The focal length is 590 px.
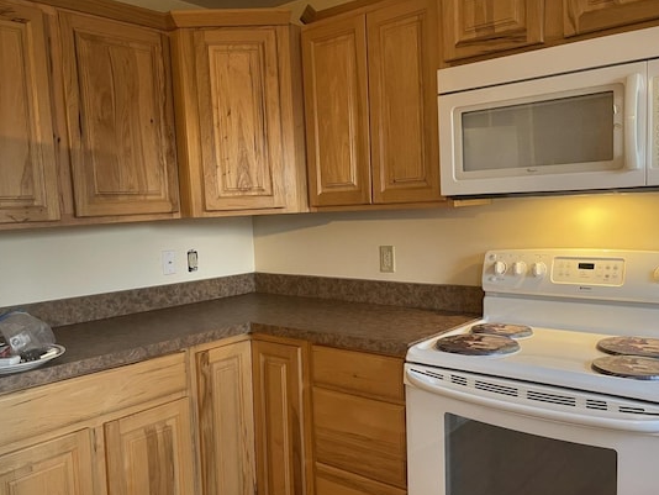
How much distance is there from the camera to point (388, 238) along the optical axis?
8.55 feet

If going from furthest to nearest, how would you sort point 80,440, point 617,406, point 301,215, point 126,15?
point 301,215
point 126,15
point 80,440
point 617,406

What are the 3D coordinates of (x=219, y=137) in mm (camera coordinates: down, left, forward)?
(-452, 455, 2438)

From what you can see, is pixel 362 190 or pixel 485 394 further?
pixel 362 190

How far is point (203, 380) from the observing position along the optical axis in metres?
2.17

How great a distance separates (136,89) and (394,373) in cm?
147

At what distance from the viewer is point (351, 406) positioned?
6.76ft

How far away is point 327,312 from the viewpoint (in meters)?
2.46

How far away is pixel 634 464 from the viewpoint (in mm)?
1423

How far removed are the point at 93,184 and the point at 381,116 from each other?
1.11m

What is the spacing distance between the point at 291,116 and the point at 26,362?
1.39 m

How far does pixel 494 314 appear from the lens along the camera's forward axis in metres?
2.17

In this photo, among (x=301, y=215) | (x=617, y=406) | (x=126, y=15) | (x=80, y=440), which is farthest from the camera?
(x=301, y=215)

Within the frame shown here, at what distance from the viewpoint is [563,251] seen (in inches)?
79.8

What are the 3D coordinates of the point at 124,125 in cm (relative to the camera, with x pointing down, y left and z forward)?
(-47, 79, 229)

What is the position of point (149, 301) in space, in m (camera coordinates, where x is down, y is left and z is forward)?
(0.25, 0.82, 2.69)

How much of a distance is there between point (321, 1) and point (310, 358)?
1.66 meters

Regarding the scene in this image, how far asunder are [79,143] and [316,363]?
1.18 metres

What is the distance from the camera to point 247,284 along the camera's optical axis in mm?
3132

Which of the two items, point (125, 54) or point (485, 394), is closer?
point (485, 394)

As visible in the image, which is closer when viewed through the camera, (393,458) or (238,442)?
(393,458)

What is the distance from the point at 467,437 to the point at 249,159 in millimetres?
1410

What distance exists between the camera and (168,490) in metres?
2.08
